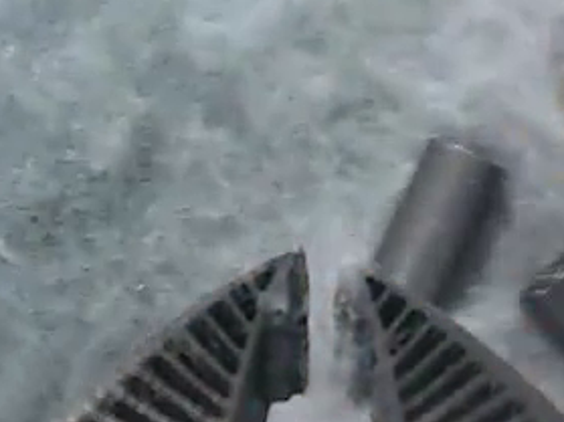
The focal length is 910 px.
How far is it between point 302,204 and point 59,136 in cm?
5.6

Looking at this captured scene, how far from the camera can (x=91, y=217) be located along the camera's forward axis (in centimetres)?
20.5

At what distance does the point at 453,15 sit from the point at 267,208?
60 millimetres

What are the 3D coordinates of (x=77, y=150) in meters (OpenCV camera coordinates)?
(-0.044, -0.014, 0.207)

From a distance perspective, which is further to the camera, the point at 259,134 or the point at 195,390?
the point at 259,134

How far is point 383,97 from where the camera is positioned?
7.78 inches

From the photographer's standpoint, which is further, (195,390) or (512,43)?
(512,43)

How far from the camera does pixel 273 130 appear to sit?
0.200m

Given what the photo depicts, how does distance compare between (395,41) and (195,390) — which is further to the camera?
(395,41)

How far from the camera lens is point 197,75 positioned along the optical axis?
0.204 m

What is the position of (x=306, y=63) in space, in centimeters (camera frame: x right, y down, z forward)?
(0.5, -3.3, 20.1)

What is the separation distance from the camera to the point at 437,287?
18.8 centimetres

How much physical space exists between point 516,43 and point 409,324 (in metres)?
0.101

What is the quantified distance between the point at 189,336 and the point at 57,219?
10.3 centimetres

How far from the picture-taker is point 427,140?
7.63 inches

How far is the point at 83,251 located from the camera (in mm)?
204

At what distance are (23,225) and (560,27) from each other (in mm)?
125

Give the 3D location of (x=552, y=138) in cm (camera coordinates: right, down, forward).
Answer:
(5.8, -1.5, 19.0)

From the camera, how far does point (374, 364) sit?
11.2 cm

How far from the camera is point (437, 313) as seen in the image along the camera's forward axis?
11.2cm

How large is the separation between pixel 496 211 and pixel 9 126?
0.356 feet
